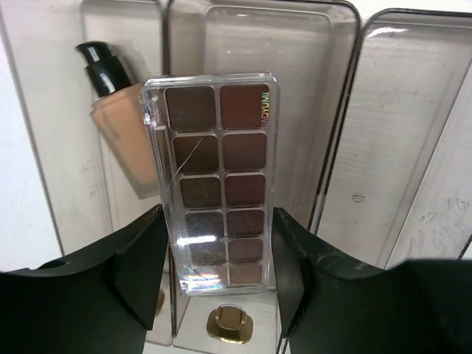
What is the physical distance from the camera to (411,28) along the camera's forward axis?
0.515ft

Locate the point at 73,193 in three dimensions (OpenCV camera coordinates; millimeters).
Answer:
(-136, 12, 248)

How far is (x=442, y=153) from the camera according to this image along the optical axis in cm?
18.4

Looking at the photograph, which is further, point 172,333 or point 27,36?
point 172,333

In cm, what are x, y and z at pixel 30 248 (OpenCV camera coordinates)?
(-20.4, 6.9, 29.1)

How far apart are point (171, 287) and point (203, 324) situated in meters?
0.040

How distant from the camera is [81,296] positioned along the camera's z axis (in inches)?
2.46

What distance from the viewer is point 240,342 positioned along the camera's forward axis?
230 millimetres

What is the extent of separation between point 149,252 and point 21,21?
0.614 feet

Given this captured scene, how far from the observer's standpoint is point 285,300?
0.351ft

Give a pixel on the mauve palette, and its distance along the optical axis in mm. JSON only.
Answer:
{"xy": [217, 188], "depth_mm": 131}

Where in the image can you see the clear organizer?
(413, 147)

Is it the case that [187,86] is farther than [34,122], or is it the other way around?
[34,122]

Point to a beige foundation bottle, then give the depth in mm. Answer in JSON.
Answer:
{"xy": [122, 140], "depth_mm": 179}

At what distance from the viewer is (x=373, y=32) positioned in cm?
16.1

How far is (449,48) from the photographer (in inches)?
6.23

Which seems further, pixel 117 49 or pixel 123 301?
pixel 117 49

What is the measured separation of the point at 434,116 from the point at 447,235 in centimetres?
9.2

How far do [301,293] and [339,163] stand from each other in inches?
5.35

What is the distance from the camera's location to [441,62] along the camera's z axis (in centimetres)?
16.2
